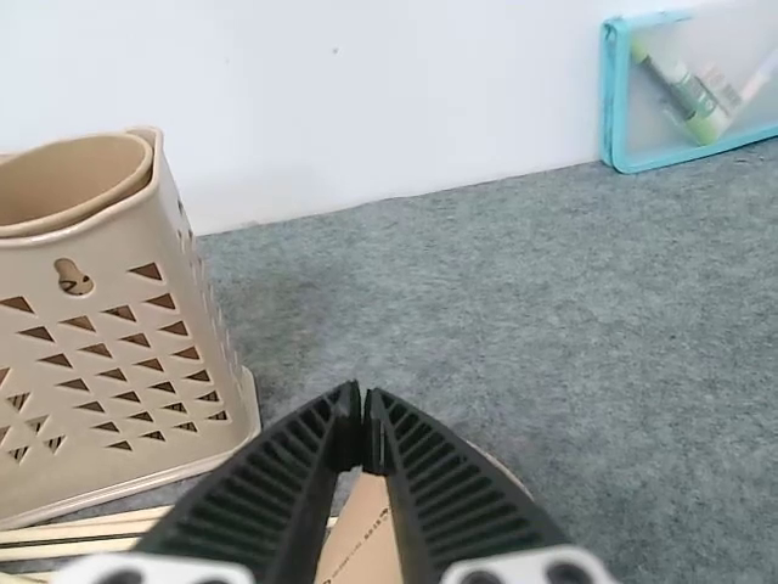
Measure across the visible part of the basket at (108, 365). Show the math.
Actual size ≈ 17.9 cm
Opposite edges: (47, 144), (136, 491)
Size in pixels = √((136 - 47)² + (491 - 144)²) = 358 px
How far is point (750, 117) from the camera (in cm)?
50.9
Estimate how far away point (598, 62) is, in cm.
47.3
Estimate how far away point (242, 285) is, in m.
0.426
